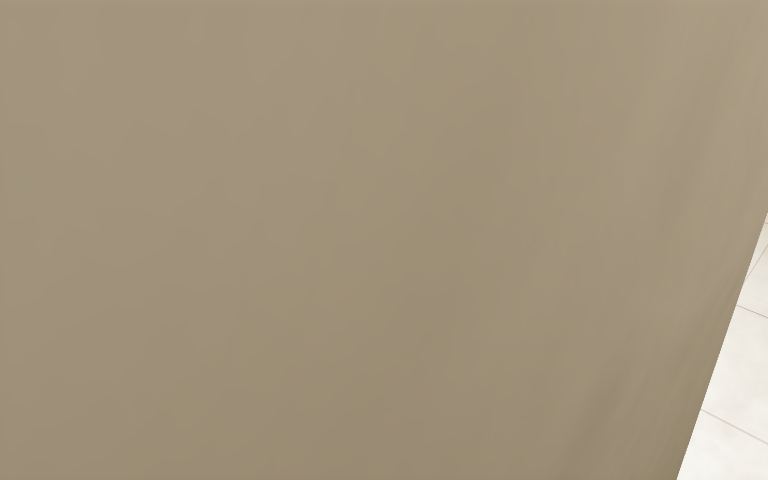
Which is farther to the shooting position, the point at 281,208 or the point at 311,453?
the point at 311,453

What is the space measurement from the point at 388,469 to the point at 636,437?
1.325 ft

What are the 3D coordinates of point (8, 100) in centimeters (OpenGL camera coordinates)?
(-4.5, 1.7, -7.1)

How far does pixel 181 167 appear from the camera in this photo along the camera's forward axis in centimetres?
9.2

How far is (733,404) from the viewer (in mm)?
1599

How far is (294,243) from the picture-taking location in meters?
0.116

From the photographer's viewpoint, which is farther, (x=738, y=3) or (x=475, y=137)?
(x=738, y=3)

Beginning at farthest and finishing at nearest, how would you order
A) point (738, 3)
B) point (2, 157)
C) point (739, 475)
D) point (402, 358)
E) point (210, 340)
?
point (739, 475) → point (738, 3) → point (402, 358) → point (210, 340) → point (2, 157)

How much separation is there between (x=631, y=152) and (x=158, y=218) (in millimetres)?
199

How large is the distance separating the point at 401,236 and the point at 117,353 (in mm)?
68

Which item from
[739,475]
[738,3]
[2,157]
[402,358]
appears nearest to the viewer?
[2,157]

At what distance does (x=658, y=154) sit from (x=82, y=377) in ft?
0.806

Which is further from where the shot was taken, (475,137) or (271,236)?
(475,137)

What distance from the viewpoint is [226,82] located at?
9.2 cm

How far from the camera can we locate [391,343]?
157 millimetres

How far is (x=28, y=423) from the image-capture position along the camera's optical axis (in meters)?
0.089

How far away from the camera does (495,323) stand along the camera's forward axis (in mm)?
201

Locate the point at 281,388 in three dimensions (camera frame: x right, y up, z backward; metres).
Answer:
(-0.022, -0.032, -0.130)

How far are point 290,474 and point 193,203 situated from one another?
8.0cm

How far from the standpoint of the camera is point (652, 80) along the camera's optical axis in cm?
22.4

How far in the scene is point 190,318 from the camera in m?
0.104

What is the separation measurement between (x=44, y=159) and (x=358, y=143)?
0.058 meters

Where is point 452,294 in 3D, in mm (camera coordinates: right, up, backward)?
(20, -16, -171)
